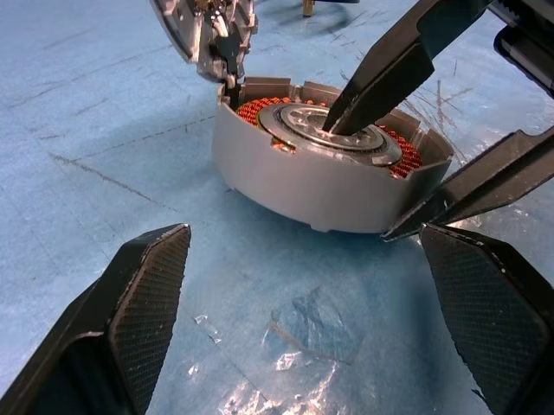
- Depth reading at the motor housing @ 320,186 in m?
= 0.109
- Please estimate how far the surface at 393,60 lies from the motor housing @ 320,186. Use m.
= 0.047
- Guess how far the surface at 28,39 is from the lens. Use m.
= 0.255
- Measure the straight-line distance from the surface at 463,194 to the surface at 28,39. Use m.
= 0.312
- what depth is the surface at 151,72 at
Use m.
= 0.228
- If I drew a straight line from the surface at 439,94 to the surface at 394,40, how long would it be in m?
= 0.132
